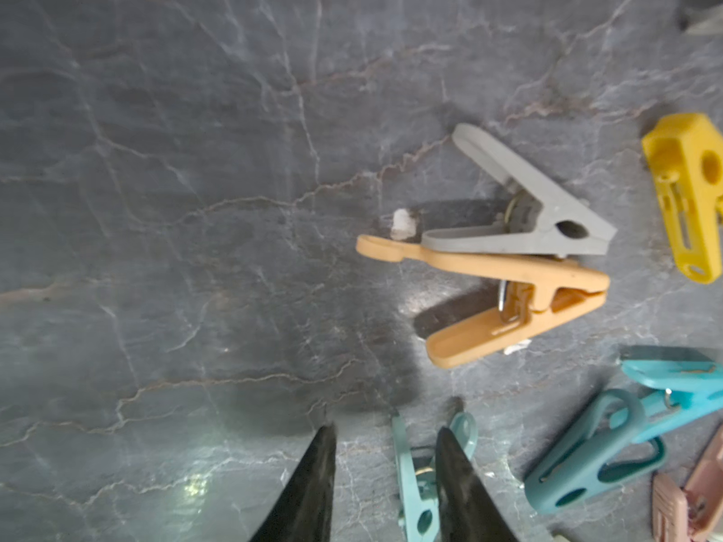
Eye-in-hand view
distance from camera to the spot at pixel <402, 32> (centimeters) ... 6.9
the spot at pixel <504, 208> camera depth (centimeters) ... 8.7
the spot at pixel <227, 501> z-depth (centimeters) ... 10.5
distance camera to the spot at pixel <670, 127> (centimeters) ... 8.0
lens-to-spot at pixel <43, 250> distance (centimeters) ... 7.4
sensor-to-spot at pixel <462, 47> distance (centimeters) ... 7.1
the spot at pixel <235, 366> depth estimate (centimeters) ... 9.0
